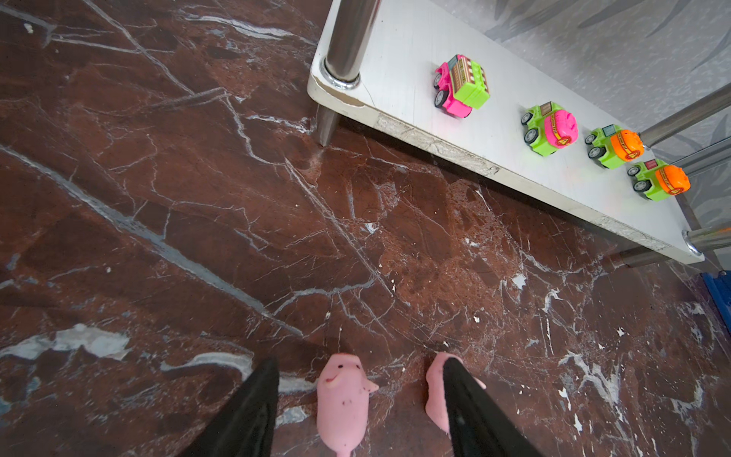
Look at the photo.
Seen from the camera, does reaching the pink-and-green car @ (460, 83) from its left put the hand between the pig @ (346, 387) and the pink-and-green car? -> yes
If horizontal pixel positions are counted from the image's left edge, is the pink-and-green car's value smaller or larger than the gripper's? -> larger
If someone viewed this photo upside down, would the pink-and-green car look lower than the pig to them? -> yes
